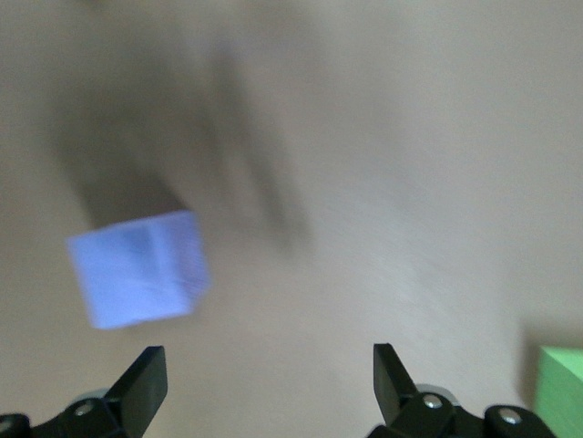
1. If I tell the robot to shift its gripper rightward in the camera frame, will that help it reach the light blue block at 140,268?
no
2. To drag the light blue block at 140,268 away from the centre of the photo, which way should it be pulled, left or right?
left
3. If this image were spun half a turn, would the gripper appear right of the green block at 559,385?
yes
4. Discarding the one that sits lower in the picture, which of the light blue block at 140,268 or the green block at 559,385 is kept?
the light blue block
